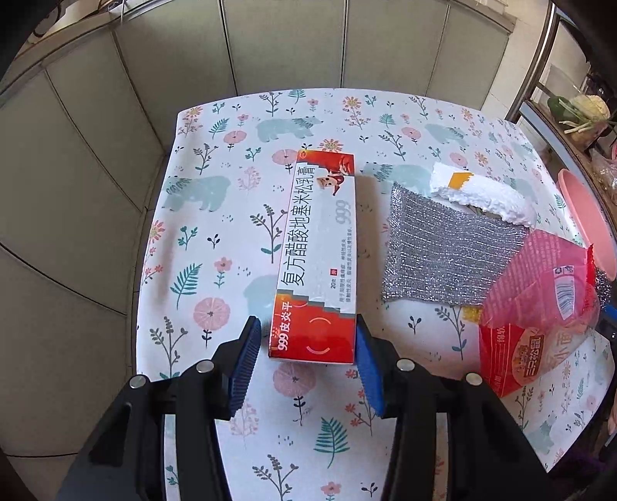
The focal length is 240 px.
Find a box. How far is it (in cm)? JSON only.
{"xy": [313, 317], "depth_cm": 11.0}
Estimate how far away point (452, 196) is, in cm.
15.9
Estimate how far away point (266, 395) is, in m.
0.113
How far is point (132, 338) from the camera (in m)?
0.539
